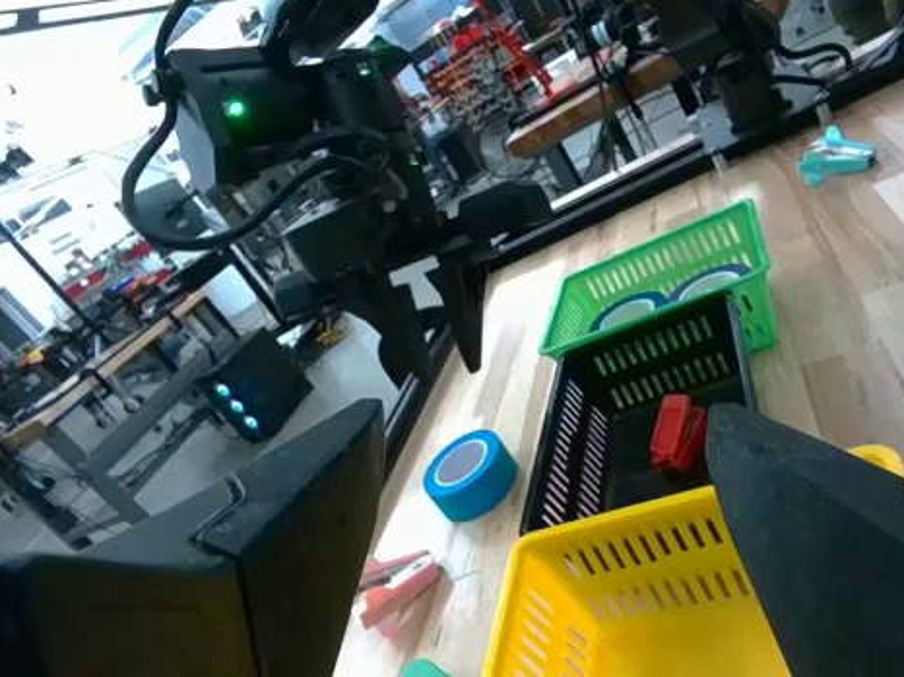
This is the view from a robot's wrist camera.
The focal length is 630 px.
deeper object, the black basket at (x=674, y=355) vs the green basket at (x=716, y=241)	The green basket.
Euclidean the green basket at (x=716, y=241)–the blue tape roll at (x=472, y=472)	9.4 inches.
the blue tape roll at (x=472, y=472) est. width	2.3 inches.
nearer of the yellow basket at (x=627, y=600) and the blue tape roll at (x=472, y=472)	The yellow basket.
